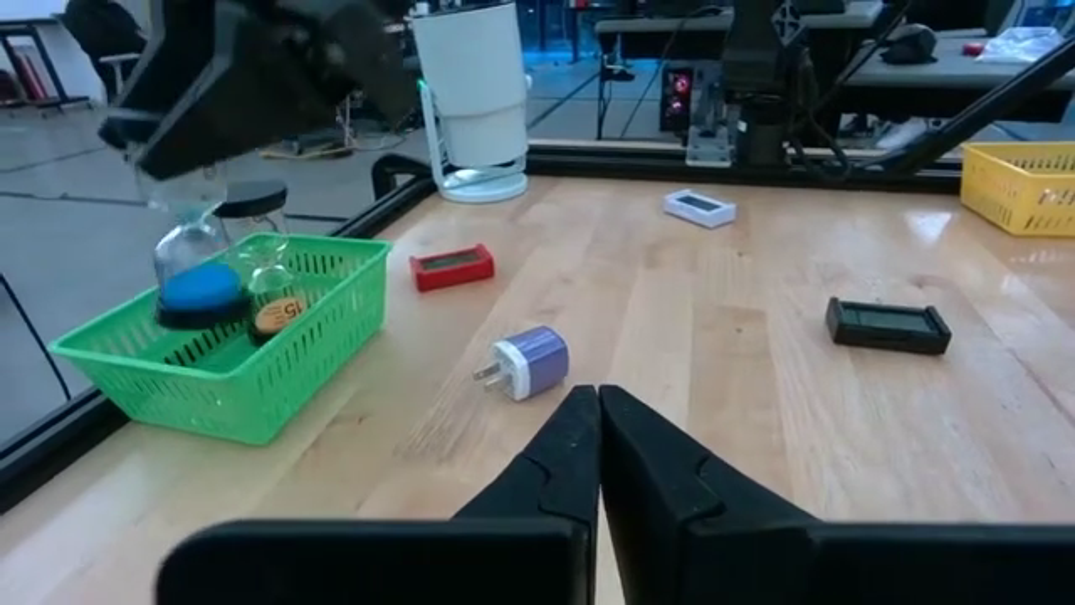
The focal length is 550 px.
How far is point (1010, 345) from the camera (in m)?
0.332
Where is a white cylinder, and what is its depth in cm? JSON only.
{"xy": [467, 42], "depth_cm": 51.2}
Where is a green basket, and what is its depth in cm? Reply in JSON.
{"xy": [192, 380], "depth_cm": 24.4}
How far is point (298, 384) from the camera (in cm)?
29.1
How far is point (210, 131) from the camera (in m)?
0.227
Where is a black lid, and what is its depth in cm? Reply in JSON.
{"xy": [256, 195], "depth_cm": 32.0}
